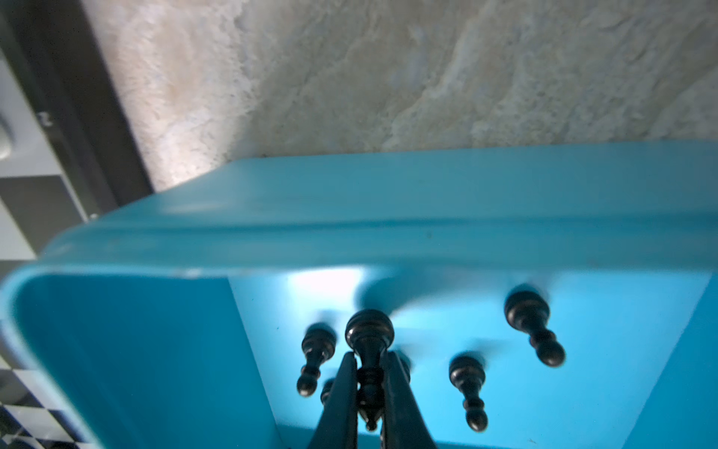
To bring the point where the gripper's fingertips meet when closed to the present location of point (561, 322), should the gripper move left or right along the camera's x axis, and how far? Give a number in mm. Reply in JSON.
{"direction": "right", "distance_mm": 79}

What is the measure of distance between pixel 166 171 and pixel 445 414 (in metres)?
0.167

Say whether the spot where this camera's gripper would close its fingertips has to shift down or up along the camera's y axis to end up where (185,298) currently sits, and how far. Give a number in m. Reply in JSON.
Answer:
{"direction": "up", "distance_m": 0.025}

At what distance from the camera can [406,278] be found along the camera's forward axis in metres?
0.102

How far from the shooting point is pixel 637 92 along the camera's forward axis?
73 mm

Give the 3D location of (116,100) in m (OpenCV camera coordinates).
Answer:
(-0.089, -0.040, 0.089)

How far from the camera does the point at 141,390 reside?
7.2 centimetres

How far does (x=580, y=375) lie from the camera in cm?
11.1

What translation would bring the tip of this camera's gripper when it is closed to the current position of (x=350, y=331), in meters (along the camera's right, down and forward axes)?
(-0.006, -0.010, 0.005)

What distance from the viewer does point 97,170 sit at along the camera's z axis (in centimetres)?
8.5

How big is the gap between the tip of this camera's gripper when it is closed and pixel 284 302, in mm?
45

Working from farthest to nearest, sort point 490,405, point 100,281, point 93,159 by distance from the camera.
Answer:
point 490,405 → point 93,159 → point 100,281

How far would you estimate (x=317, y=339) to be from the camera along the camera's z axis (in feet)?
0.375

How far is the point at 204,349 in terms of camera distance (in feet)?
0.317

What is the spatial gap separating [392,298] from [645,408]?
0.408 ft

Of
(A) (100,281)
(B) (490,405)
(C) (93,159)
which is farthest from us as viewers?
(B) (490,405)

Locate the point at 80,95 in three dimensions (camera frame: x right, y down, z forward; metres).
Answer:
(-0.091, -0.037, 0.080)

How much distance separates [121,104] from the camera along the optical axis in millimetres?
90

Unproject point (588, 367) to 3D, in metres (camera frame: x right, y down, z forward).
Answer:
(0.095, 0.060, 0.110)

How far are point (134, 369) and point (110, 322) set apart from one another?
0.051ft

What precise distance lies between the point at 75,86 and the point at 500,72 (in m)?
0.130

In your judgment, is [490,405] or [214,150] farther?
[490,405]

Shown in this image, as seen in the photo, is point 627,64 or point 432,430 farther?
point 432,430

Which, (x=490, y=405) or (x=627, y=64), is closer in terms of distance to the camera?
(x=627, y=64)

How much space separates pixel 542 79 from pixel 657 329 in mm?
103

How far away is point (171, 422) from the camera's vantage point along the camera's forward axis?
0.081m

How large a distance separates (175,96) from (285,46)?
1.71 inches
